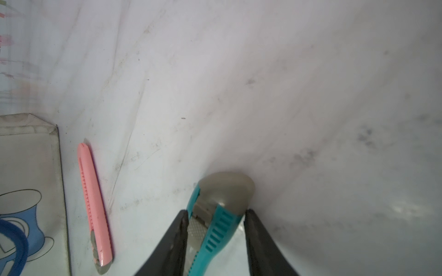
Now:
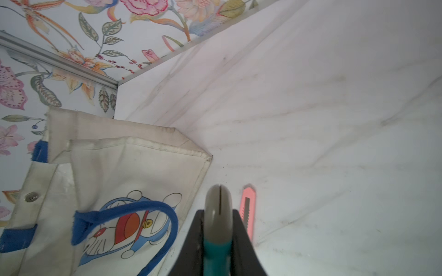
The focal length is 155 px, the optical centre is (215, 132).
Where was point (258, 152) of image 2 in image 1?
[78, 91]
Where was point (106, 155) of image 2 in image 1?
out of view
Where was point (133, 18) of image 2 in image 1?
out of view
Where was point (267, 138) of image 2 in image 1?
[77, 65]
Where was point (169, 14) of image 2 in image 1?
out of view
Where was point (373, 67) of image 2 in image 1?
out of view
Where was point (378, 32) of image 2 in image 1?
out of view
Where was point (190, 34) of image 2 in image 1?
out of view
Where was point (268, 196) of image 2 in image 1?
[99, 143]
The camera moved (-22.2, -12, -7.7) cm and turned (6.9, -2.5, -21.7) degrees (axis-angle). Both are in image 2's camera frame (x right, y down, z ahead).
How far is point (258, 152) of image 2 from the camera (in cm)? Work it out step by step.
In image 1: (78, 91)
Lens distortion: small
Corrected for the turn = (78, 91) rotated by (-6.9, 2.5, 21.7) degrees = (114, 68)
Parallax in x = 114 - 258 = -144 px
Pixels from centre = 114 - 215 = -101 px
Depth = (focal length * move right - pixels from centre * move ahead) / parallax = (155 * (-22.2) - (-101) * (-7.7)) / (-144) = (-3441 - 777.7) / (-144) = -4218.7 / (-144) = 29.3 cm
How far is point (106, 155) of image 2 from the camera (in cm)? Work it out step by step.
In image 1: out of view, so can't triangulate
Estimated depth: about 19.2 cm
